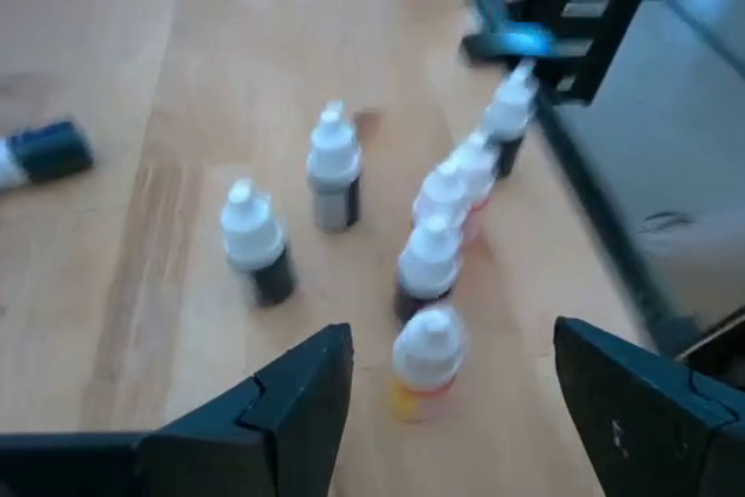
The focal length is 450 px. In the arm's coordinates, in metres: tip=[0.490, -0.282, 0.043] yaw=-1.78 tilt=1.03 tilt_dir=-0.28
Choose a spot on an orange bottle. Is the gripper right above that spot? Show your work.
Orange bottle: pixel (422, 362)
Spot straight below the gripper: (450, 330)
Offset right in the picture: about -0.006 m
Offset up in the picture: about -0.006 m
Picture right, in the arm's axes = (cos(yaw), sin(yaw)) = (cos(-1.78), sin(-1.78)) = (-0.208, -0.978)
Picture up, in the arm's axes = (-sin(yaw), cos(yaw)) = (0.978, -0.208)
Move = offset right * picture right + offset up * picture up = -0.006 * (-0.208, -0.978) + (-0.006) * (0.978, -0.208) = (-0.005, 0.007) m
Target = tip + move = (0.490, -0.282) + (-0.005, 0.007) = (0.485, -0.275) m
Length of the move = sqrt((-0.005)^2 + 0.007^2) = 0.009 m
Lined up (within 0.02 m)? 0.009 < 0.02, so yes
